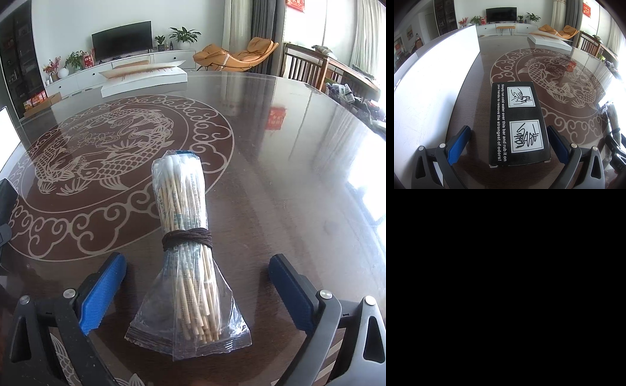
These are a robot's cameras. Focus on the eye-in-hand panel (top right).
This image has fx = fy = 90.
In this image, the depth of the black box at (x=517, y=123) is roughly 9 cm.
Point (x=479, y=154) appears at a camera distance of 10 cm.
In this image, the depth of point (x=520, y=163) is roughly 6 cm.
From the camera's viewpoint, the closer of the flat white box at (x=549, y=39) and point (x=471, y=78) is point (x=471, y=78).
